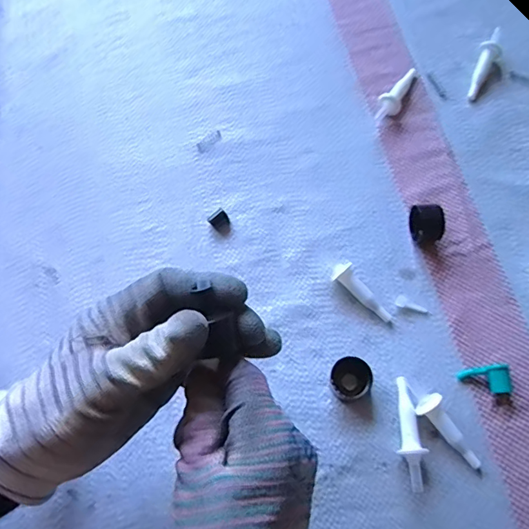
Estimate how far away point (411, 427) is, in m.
0.33
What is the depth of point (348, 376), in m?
0.34
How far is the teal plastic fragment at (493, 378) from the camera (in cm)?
35.1
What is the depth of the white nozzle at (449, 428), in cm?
33.9
